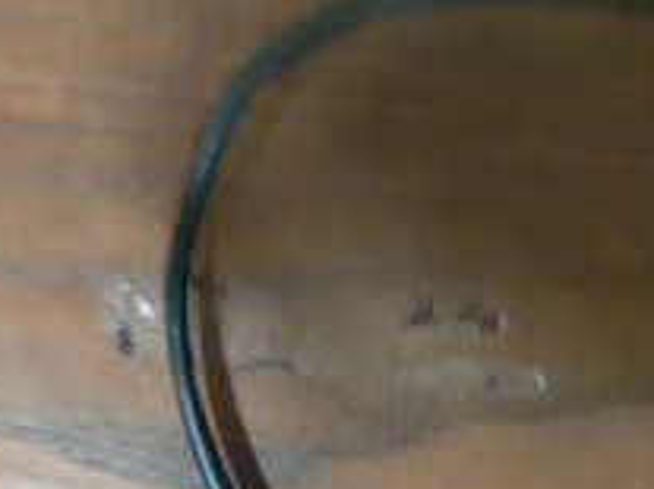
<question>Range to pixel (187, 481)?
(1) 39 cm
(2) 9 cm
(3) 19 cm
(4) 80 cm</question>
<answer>3</answer>
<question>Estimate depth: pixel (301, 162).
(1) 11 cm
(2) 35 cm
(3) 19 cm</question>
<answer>3</answer>
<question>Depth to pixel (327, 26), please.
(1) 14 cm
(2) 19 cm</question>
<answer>2</answer>
